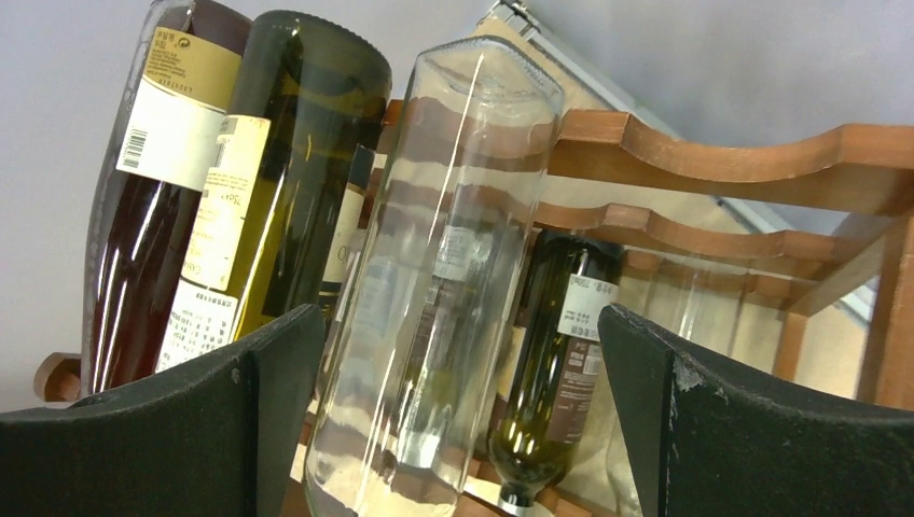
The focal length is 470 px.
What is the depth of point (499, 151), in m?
0.180
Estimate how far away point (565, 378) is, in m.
0.351
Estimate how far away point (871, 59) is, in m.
0.279
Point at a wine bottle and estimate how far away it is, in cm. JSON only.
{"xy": [313, 86], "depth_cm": 21.1}
